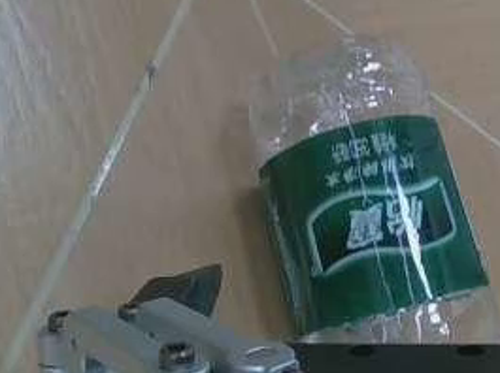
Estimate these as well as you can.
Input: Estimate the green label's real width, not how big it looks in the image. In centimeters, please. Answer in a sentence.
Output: The span of the green label from edge to edge is 5.9 cm.
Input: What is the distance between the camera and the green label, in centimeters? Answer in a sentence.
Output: The photo places the green label at a depth of 21.4 cm.
